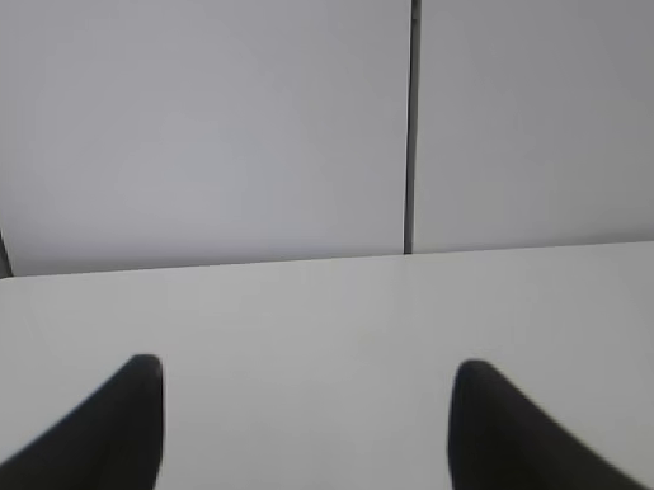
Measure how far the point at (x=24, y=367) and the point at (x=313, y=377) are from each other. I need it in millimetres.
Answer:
221 millimetres
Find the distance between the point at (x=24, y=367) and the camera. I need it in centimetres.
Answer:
47.4 centimetres
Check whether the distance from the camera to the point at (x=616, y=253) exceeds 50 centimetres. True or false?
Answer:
True
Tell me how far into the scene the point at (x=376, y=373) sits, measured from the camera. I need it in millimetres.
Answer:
457 millimetres
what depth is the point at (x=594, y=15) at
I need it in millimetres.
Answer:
517 millimetres
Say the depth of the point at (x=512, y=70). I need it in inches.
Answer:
21.1 inches
